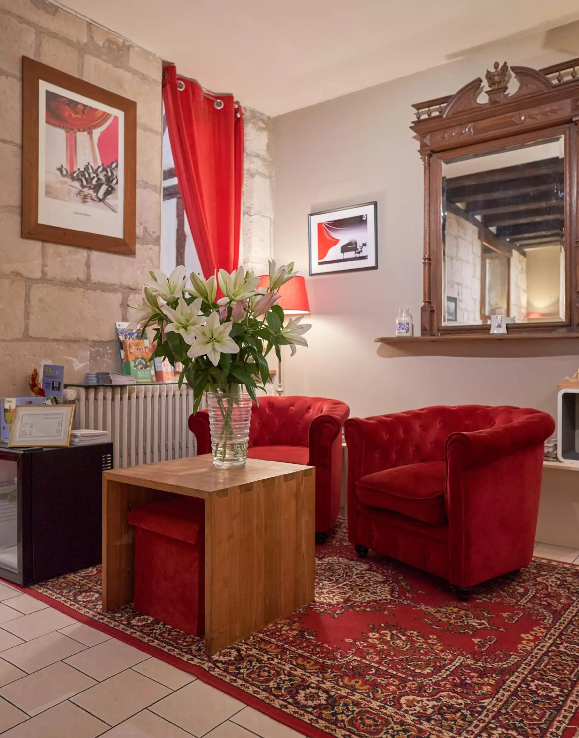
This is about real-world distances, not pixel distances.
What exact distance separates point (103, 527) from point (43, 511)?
558 millimetres

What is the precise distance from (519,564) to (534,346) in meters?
1.41

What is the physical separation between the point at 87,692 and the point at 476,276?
10.3 feet

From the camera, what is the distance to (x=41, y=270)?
341 centimetres

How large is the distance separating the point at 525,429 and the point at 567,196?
5.32ft

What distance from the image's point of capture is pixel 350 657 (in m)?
2.08

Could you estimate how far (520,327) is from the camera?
11.9 feet

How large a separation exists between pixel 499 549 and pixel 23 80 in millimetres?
3550

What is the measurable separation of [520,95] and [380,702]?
3.45 meters

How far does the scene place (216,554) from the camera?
2.11 meters

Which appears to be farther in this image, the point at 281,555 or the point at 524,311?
the point at 524,311

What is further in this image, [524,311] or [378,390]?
[378,390]

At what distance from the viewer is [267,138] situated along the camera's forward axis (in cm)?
504

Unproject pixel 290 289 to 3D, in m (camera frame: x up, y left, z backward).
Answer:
(0.62, 0.00, -4.51)

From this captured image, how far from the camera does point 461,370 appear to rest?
3.97 meters

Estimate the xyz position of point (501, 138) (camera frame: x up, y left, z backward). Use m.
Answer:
(1.47, -1.35, -3.72)

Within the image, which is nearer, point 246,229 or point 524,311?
point 524,311

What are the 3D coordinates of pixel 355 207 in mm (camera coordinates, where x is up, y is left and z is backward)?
(1246, -510, -4480)

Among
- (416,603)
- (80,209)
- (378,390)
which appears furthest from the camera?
(378,390)

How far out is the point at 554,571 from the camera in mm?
2996

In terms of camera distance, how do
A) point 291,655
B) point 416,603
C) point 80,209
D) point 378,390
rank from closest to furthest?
1. point 291,655
2. point 416,603
3. point 80,209
4. point 378,390

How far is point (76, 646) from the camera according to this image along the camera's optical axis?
2162 mm

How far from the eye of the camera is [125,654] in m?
2.10
